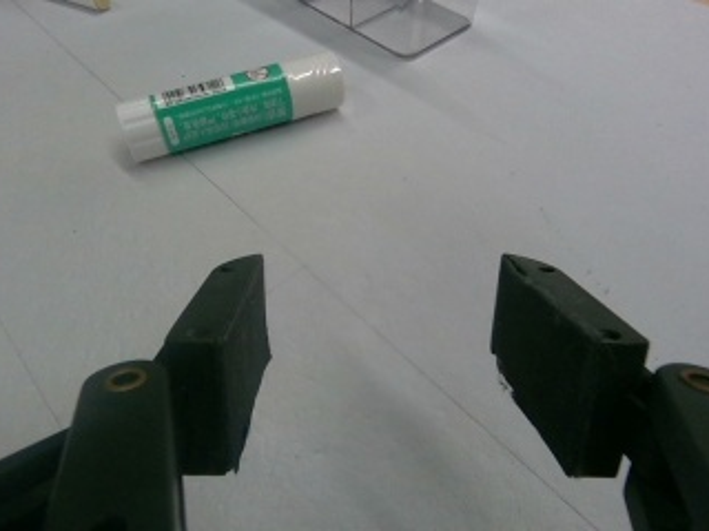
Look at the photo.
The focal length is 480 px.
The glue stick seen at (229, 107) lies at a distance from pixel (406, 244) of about 94 mm.
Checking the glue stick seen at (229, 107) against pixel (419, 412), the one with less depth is pixel (419, 412).
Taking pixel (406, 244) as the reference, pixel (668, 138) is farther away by 39 mm.
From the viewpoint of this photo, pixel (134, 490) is 49 mm away.
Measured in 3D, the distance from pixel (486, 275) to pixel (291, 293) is 71 mm.
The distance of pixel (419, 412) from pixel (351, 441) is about 23 mm.
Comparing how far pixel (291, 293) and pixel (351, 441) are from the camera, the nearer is pixel (351, 441).
